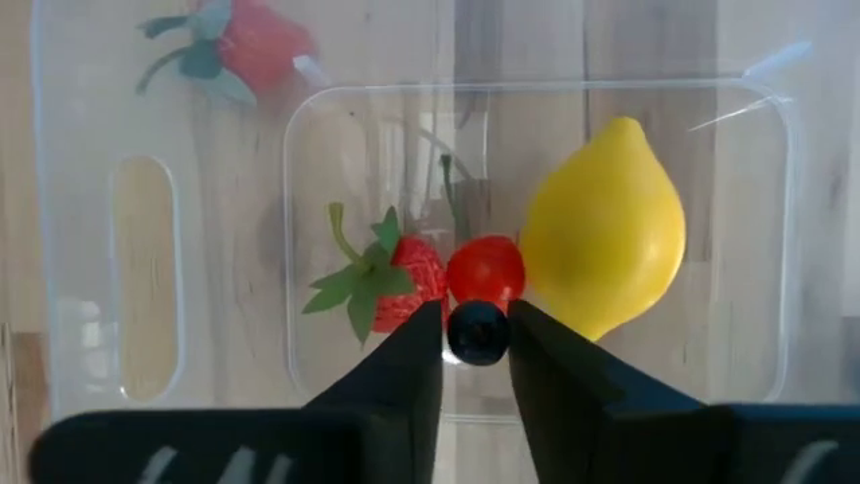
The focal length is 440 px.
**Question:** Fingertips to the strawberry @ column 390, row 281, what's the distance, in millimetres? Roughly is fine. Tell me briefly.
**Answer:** Roughly 42 mm.

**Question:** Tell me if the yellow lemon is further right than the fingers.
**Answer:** yes

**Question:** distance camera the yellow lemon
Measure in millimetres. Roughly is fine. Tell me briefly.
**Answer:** It's about 120 mm away.

